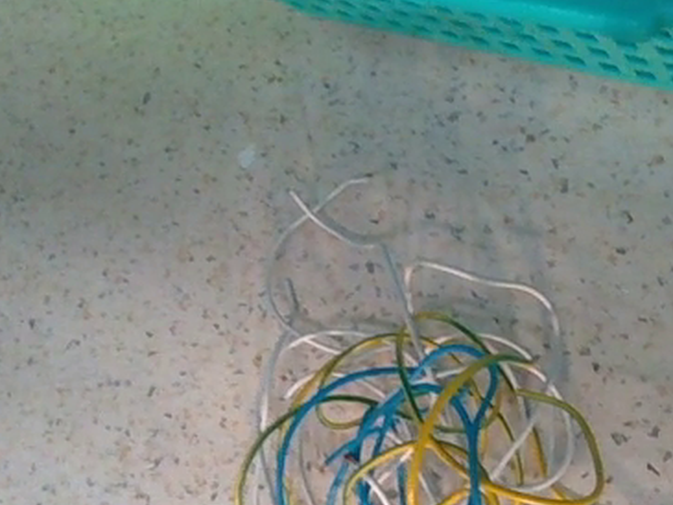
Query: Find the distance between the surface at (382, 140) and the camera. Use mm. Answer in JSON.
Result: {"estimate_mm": 257}
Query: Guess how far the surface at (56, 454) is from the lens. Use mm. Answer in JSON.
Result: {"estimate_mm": 287}
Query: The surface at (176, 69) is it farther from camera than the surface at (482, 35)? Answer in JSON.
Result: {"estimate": true}
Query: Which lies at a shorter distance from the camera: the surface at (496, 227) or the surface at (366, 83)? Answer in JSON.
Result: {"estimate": "surface at (496, 227)"}
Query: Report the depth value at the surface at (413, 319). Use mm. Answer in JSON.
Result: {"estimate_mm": 231}
